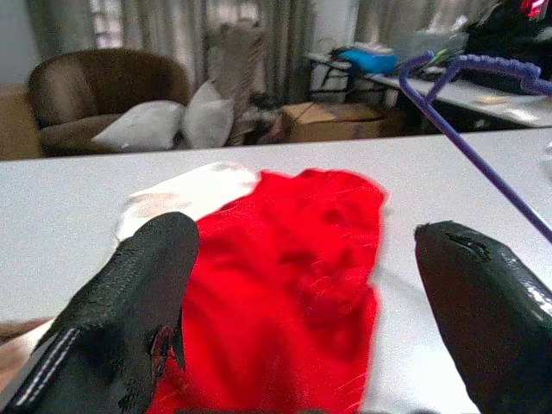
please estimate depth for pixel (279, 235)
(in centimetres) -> Approx. 32.9 cm.
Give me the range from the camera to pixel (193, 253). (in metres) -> Approx. 0.098 m.
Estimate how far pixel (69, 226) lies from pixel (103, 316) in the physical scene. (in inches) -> Approx. 14.0 in.
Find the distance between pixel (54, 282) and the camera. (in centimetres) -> Approx. 28.9 cm.
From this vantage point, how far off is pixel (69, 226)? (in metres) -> Approx. 0.361 m.
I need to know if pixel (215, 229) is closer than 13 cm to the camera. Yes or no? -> No.
